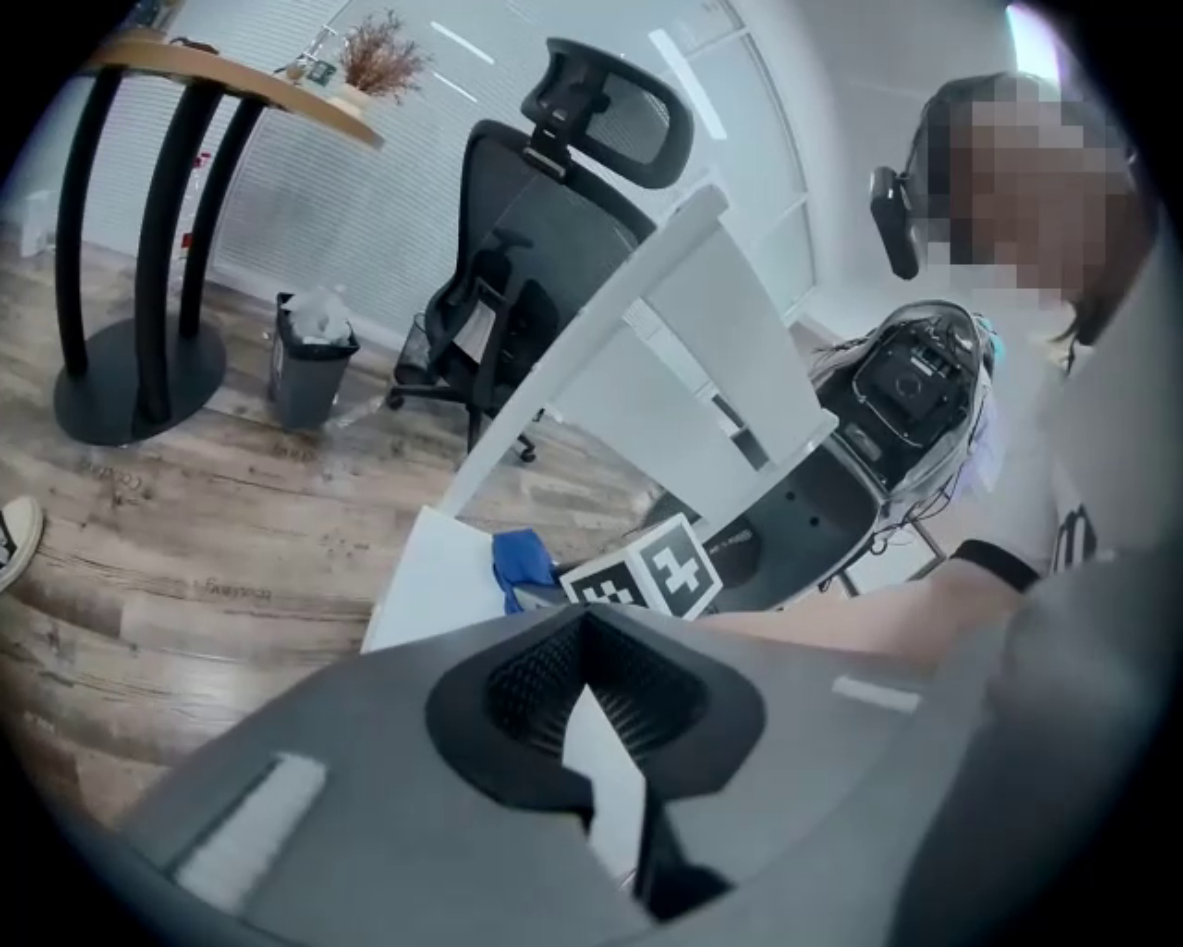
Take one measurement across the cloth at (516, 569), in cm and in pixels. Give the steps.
Real span ≈ 6.7 cm
Edges: (494, 576), (551, 558)
Span in the image = √((551 - 494)² + (576 - 558)²) = 60 px
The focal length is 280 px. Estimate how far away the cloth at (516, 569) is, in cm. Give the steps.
Depth = focal length · real span / span in the image = 280 · 6.7 / 60 = 31.3 cm
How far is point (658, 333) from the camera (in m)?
1.680
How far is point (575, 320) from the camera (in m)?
0.226
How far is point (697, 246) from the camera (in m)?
0.192
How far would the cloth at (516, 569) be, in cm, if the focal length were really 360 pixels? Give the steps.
Depth = focal length · real span / span in the image = 360 · 6.7 / 60 = 40.2 cm
